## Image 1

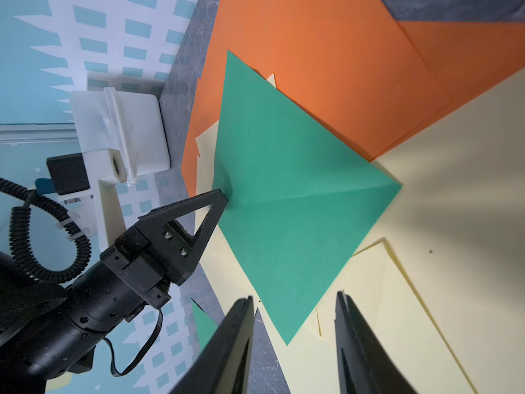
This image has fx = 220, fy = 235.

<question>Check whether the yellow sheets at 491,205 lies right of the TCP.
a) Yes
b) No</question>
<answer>a)</answer>
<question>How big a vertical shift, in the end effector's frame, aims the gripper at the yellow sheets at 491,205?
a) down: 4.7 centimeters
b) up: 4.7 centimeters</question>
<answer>b)</answer>
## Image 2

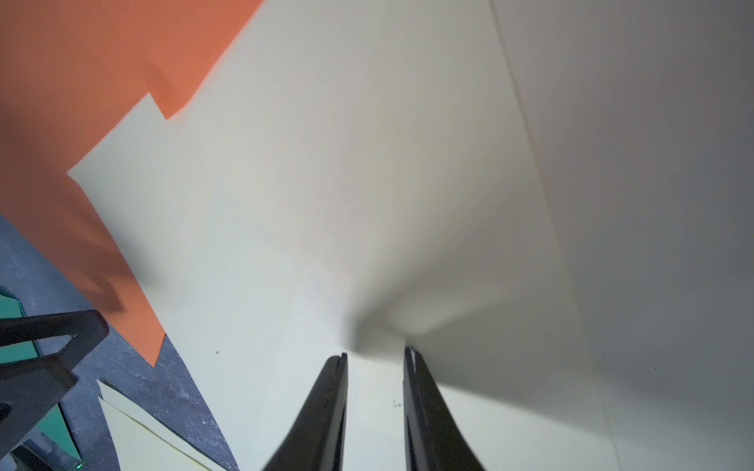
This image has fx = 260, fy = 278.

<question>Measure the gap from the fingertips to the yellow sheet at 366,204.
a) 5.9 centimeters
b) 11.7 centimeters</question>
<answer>a)</answer>
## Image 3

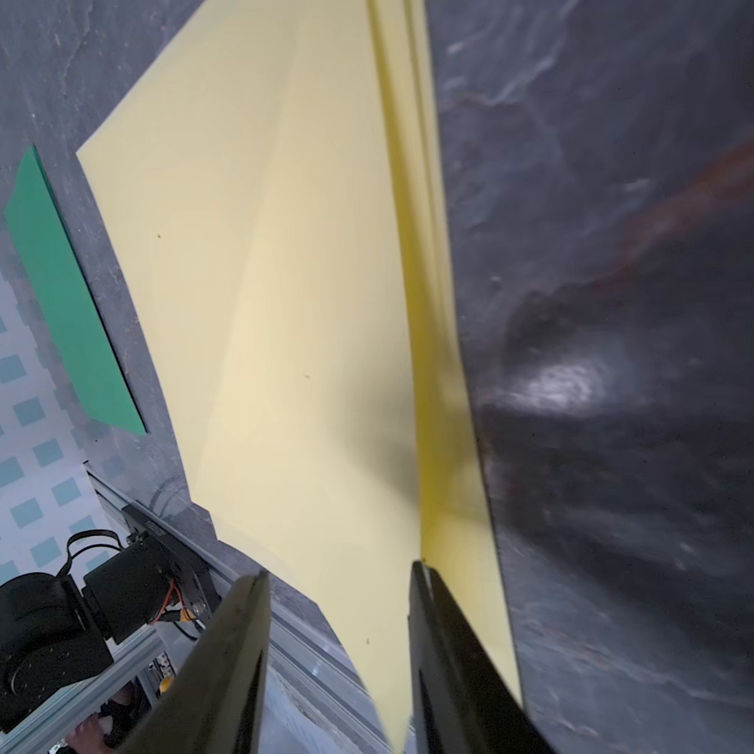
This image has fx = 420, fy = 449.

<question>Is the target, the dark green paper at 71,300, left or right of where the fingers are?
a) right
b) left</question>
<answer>b)</answer>
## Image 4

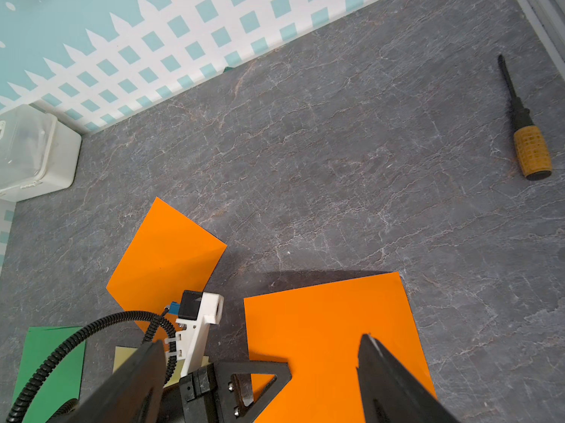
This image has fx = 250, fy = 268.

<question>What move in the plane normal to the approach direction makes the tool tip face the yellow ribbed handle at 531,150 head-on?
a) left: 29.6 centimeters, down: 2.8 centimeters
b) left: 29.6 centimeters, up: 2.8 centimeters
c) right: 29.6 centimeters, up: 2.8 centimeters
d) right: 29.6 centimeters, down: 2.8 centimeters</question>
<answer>c)</answer>
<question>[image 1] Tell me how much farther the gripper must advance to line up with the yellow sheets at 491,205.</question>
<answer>1.0 centimeters</answer>
